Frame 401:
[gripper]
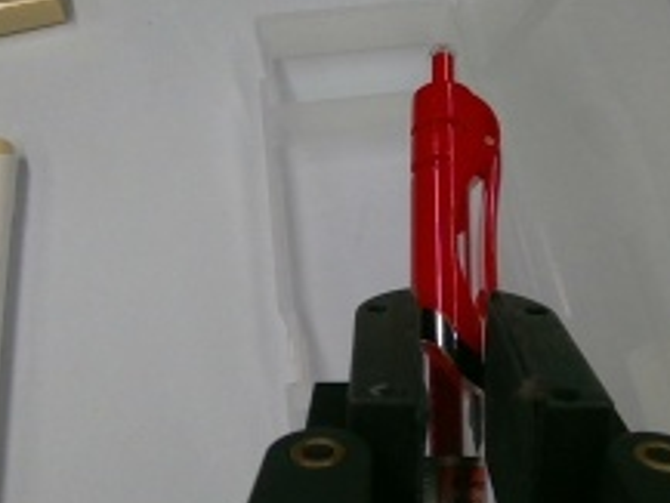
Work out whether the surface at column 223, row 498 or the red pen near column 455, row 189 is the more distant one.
It would be the surface at column 223, row 498.
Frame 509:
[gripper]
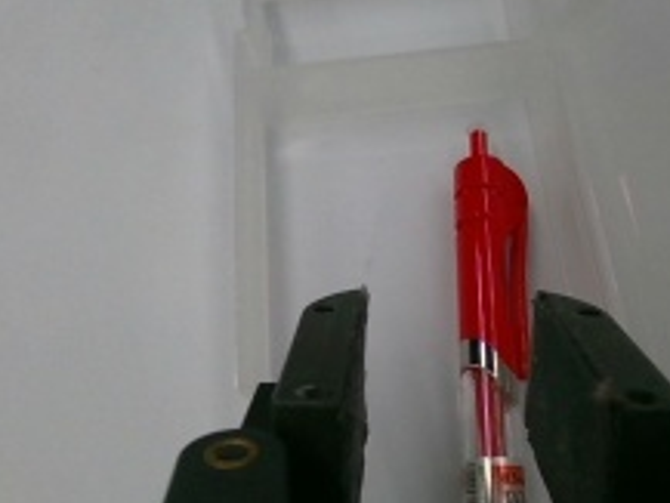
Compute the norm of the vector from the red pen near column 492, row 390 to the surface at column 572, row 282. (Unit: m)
They're about 0.035m apart.
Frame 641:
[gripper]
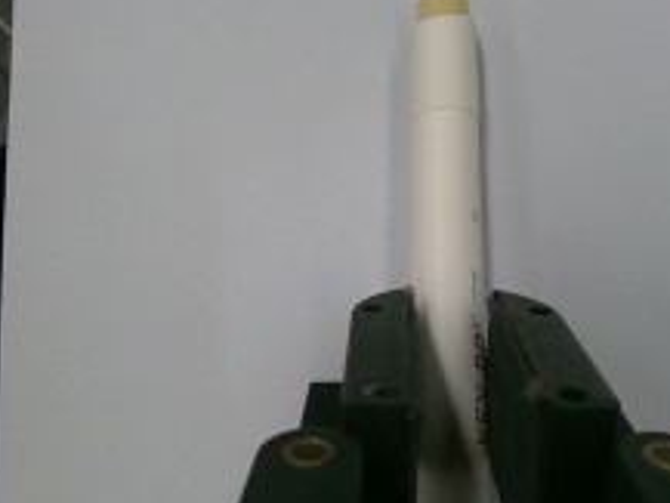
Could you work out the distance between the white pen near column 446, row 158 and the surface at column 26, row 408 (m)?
Straight line: 0.087m.
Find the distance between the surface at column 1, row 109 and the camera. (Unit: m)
1.039m or so.
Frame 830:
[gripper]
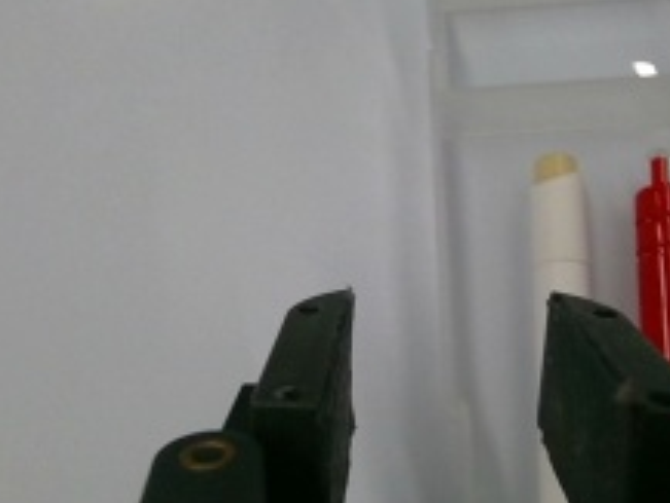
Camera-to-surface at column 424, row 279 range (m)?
Approximately 0.163m.
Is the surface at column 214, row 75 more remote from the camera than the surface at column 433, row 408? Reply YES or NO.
YES
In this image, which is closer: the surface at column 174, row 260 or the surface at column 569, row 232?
Should be the surface at column 569, row 232.
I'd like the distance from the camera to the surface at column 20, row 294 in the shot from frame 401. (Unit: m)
0.218m, roughly.
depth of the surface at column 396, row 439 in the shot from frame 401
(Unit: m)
Close to 0.069m.
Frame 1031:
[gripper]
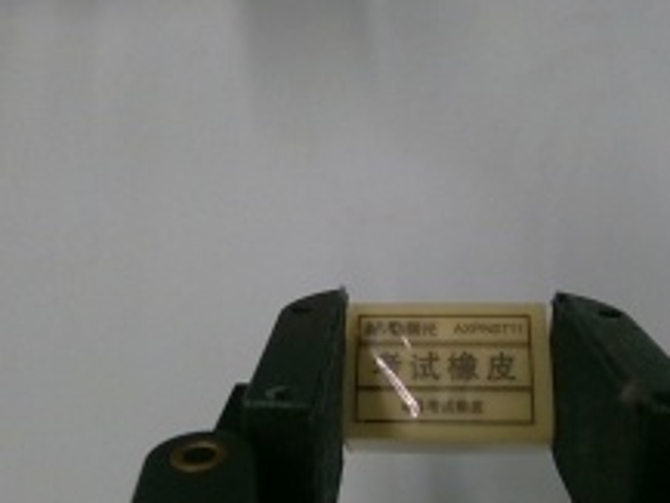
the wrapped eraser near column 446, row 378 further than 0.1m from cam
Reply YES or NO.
NO
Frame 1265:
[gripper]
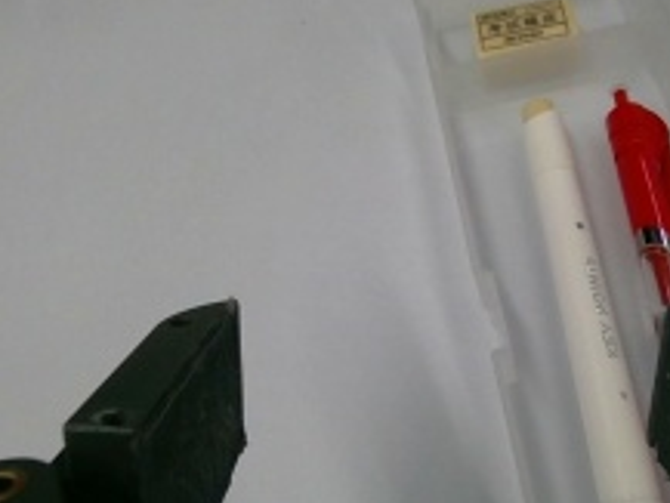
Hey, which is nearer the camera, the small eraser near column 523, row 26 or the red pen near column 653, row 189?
Should be the red pen.
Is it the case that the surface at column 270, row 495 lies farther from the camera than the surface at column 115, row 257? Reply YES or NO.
NO
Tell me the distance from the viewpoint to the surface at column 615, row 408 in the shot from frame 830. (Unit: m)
Its depth is about 0.071m.
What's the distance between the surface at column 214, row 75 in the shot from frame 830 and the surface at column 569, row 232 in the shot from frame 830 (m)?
Looks like 0.109m.
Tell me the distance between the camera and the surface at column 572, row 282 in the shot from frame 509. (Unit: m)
Looks like 0.147m.
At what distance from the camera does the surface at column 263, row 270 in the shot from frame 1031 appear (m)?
It's roughly 0.181m from the lens.
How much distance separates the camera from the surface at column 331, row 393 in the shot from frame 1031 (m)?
0.076m or so.
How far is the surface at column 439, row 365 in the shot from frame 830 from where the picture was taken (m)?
Around 0.154m.
